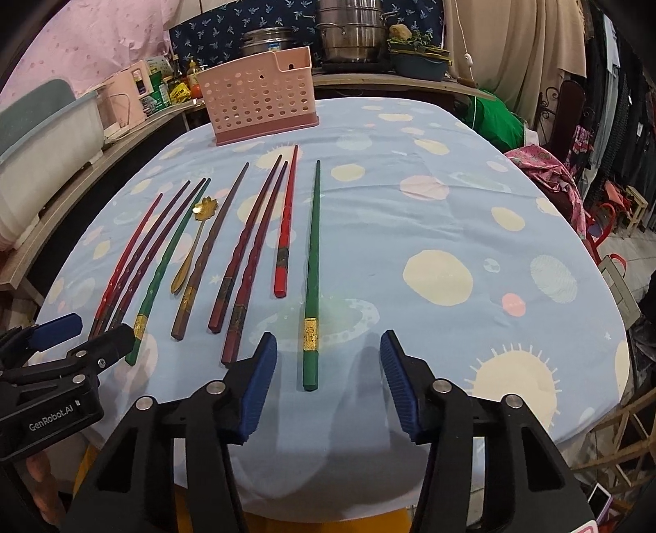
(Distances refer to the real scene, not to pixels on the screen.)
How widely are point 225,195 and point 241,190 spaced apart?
0.018 m

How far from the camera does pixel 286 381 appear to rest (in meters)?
0.123

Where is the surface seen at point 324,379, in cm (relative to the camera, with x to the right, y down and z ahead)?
(-0.2, 5.3, 12.3)

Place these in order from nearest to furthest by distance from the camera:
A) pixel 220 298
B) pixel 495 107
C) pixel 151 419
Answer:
pixel 151 419, pixel 220 298, pixel 495 107

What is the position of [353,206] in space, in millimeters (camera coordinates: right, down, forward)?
(20, -59, 211)

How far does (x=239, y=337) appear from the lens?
14.0 cm

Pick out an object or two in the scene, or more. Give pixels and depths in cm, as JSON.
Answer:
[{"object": "green chopstick", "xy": [312, 270], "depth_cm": 16.7}]

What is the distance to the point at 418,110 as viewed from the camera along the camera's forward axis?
42.1 cm

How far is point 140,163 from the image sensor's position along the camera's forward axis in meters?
0.567

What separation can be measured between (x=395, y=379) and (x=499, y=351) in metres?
0.075

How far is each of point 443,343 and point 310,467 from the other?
95mm

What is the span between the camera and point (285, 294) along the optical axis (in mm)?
158

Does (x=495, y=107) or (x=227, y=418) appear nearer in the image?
(x=227, y=418)

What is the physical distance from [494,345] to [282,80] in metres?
0.421

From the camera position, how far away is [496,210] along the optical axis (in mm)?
194

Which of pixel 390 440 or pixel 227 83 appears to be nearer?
pixel 390 440

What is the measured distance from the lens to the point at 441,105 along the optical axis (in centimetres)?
74.2

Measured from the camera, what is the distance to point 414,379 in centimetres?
8.1
